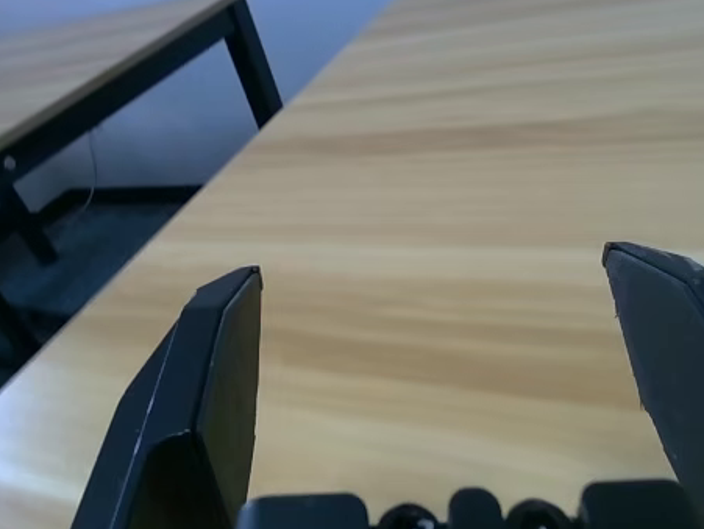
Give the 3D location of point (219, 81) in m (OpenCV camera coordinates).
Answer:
(-0.341, -0.471, 1.576)

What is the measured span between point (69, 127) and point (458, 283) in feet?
2.26

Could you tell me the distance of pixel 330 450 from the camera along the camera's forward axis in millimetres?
238

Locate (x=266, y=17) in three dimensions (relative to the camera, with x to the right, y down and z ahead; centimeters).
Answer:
(-19.1, -55.2, 136.2)

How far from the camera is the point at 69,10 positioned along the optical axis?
5.273 ft

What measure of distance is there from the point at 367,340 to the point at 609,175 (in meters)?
0.16

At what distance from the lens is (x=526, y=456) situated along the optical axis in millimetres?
211

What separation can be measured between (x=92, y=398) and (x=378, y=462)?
0.16 meters

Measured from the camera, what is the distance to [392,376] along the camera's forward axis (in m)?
0.26

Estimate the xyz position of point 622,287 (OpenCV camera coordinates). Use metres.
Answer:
(0.051, 0.004, 0.115)

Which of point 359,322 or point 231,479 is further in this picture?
point 359,322

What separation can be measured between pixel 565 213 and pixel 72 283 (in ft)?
5.92

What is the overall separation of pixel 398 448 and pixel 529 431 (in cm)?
4.8

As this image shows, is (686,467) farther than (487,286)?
No

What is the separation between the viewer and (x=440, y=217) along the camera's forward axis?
1.118 ft

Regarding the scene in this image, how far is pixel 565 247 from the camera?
291mm

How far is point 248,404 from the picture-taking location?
0.356 feet

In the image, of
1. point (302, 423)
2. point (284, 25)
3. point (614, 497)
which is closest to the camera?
point (614, 497)

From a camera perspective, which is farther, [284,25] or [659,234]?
[284,25]

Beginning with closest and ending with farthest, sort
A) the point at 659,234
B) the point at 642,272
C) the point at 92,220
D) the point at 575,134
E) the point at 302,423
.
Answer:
the point at 642,272 < the point at 302,423 < the point at 659,234 < the point at 575,134 < the point at 92,220

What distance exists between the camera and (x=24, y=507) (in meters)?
0.26

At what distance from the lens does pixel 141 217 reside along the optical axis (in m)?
2.06
